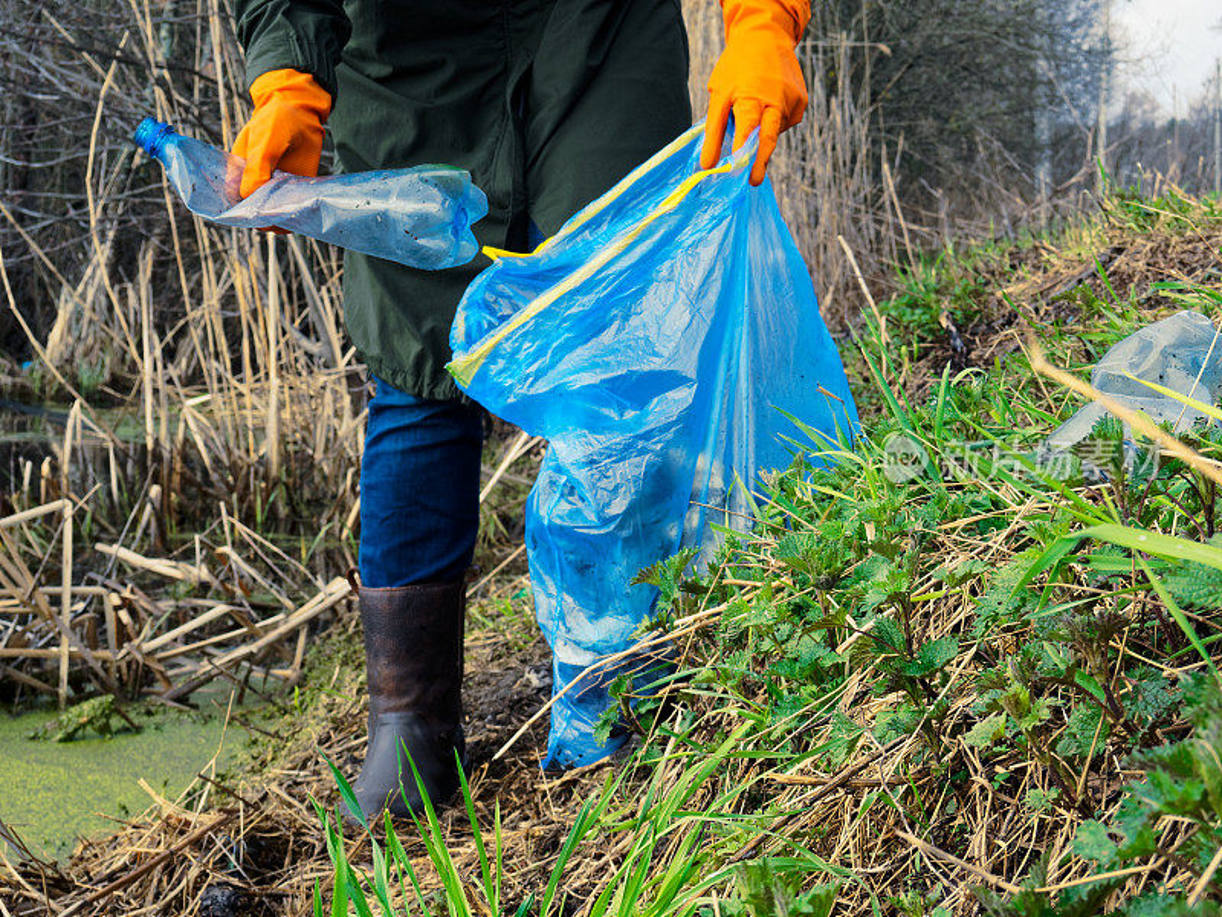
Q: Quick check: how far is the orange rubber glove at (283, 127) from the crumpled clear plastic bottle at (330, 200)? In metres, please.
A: 0.086 m.
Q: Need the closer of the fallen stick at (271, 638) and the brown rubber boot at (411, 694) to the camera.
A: The brown rubber boot.
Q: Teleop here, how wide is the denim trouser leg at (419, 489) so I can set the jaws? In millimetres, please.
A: 127 mm.
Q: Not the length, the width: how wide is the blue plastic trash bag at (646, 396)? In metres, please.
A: 0.401 m.
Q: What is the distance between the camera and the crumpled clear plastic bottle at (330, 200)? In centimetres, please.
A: 137.9 cm.
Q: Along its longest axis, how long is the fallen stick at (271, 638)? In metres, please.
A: 0.305 m.
